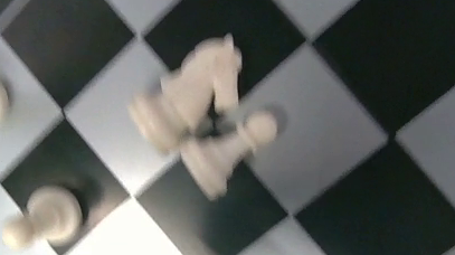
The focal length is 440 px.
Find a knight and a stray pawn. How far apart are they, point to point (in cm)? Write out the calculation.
Knight: at (192, 91), depth ≈ 10.8 cm
Stray pawn: at (223, 152), depth ≈ 10.8 cm
Offset across the image ≈ 1.7 cm
Depth offset = 10.8 − 10.8 = 0.0 cm
Straight-line distance = √(offset across the image² + depth offset²) = √(1.7² + 0.0²) = 1.7 cm
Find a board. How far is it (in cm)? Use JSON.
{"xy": [441, 142], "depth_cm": 10.6}
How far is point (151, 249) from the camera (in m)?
0.126
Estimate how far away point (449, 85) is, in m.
0.104
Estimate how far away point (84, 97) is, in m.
0.124
